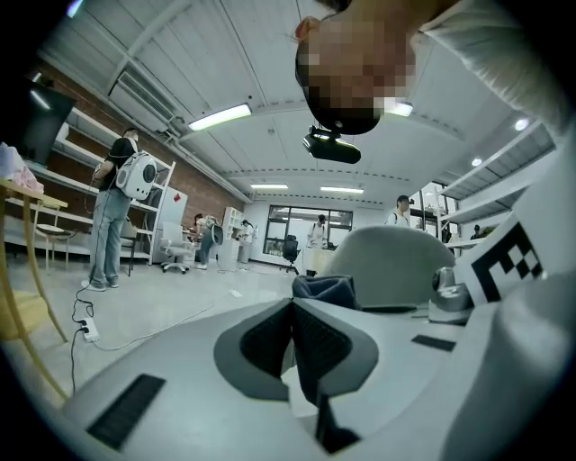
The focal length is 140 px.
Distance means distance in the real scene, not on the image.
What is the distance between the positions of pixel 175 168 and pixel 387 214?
279.55 inches

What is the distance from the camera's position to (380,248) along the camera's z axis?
0.268 meters

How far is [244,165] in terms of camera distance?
12.039 ft

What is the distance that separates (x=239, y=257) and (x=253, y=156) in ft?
11.430

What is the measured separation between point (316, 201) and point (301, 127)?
11.095ft

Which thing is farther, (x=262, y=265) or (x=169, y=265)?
(x=262, y=265)

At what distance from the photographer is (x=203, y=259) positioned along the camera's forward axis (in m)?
2.773

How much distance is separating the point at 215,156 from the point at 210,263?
3.037m

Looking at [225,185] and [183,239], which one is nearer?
[183,239]

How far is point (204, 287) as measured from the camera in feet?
5.594

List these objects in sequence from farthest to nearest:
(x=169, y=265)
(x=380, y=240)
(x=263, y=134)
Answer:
(x=263, y=134) → (x=169, y=265) → (x=380, y=240)

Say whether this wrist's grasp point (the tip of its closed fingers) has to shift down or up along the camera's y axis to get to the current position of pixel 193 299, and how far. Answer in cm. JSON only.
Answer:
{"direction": "down", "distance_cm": 71.4}

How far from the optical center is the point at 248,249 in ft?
15.910

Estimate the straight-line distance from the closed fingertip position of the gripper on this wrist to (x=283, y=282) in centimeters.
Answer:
296.6

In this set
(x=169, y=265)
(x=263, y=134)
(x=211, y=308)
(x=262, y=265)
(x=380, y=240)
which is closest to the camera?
(x=380, y=240)

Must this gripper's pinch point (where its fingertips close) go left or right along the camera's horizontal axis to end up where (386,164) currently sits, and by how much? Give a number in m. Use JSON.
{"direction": "right", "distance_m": 2.303}

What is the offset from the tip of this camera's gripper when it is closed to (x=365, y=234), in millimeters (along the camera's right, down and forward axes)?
(170, -47, 177)

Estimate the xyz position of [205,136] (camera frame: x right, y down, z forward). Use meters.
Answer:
(-1.914, -2.208, 2.471)

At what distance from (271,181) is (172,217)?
125.28 inches

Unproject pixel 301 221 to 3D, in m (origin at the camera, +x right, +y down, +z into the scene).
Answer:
(0.507, -0.392, 5.426)

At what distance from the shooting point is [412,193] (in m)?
3.220

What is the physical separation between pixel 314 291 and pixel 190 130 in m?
3.729

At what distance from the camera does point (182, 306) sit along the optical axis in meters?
1.043

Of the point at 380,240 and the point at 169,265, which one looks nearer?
the point at 380,240

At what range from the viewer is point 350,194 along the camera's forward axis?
4489 mm

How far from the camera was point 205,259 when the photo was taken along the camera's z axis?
2796 millimetres

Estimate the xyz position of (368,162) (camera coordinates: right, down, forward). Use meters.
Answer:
(1.887, -1.633, 2.728)
